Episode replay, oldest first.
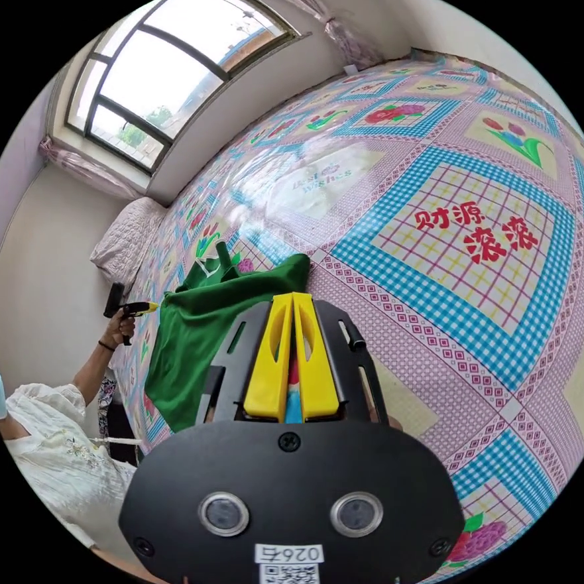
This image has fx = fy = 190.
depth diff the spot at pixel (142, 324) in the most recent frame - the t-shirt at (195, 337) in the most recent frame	50.5 cm
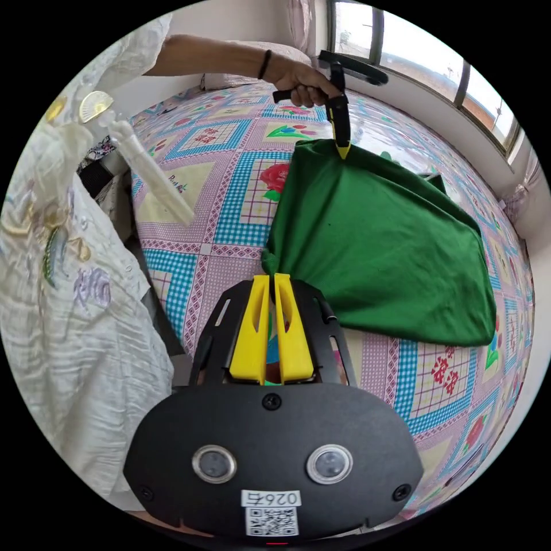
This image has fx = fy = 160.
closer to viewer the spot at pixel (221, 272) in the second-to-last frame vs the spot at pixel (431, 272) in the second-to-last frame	The spot at pixel (431, 272) in the second-to-last frame
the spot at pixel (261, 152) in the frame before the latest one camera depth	73.0 cm
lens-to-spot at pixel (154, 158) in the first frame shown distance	180.8 cm
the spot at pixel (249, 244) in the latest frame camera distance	27.1 cm
